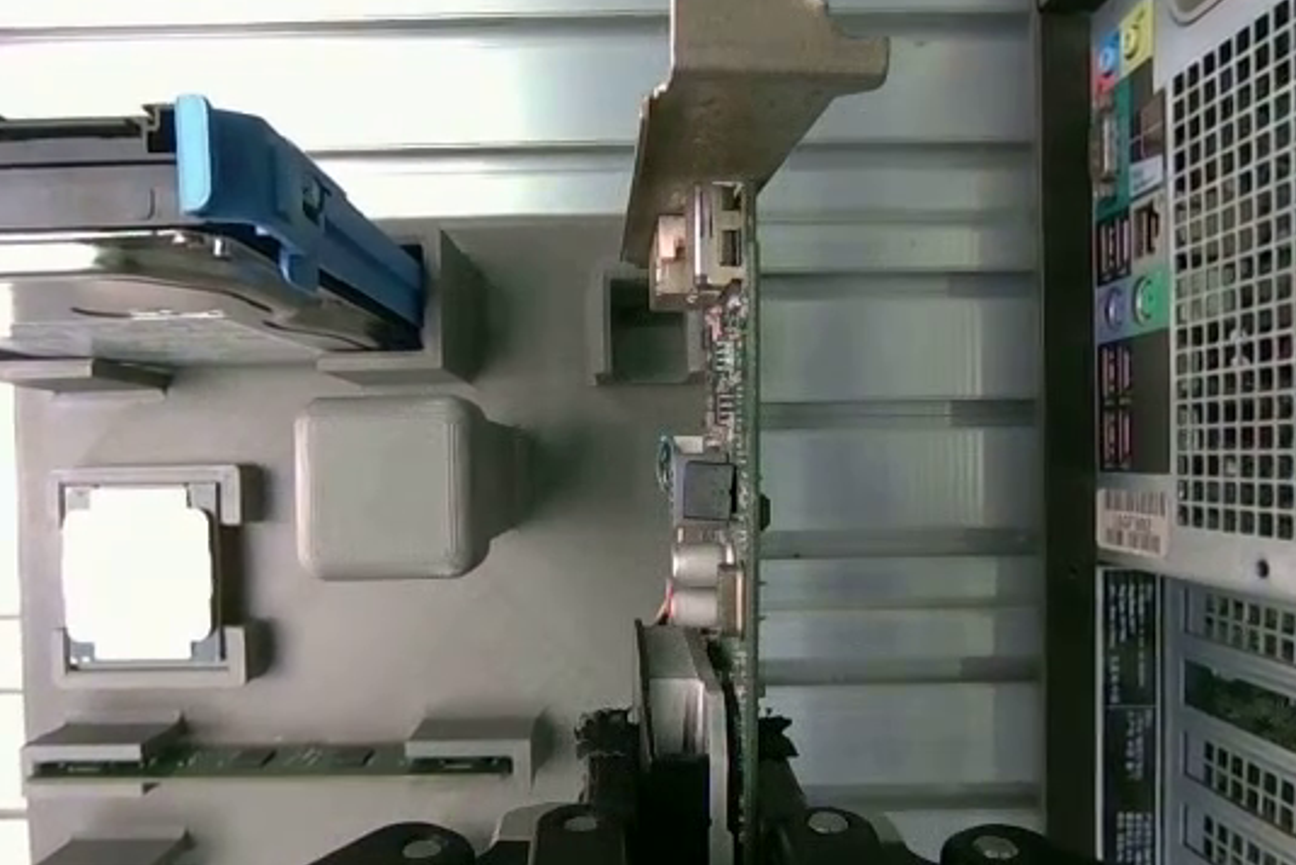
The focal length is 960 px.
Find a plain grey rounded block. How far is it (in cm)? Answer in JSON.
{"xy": [405, 480], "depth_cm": 14.9}
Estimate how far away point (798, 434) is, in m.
0.294
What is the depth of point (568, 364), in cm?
29.0
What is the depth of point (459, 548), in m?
0.150
